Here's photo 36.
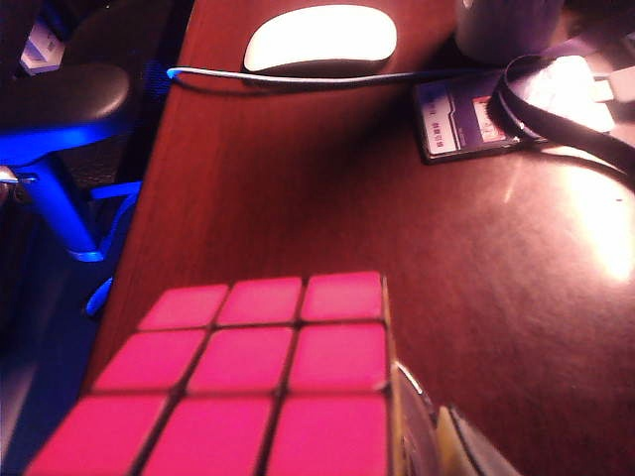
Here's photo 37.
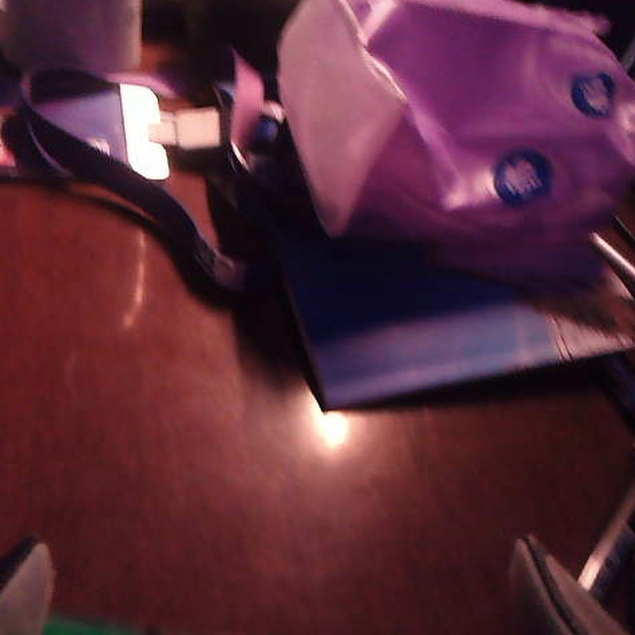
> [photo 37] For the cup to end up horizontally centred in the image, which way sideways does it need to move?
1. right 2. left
1
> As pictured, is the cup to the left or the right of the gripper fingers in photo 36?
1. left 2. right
2
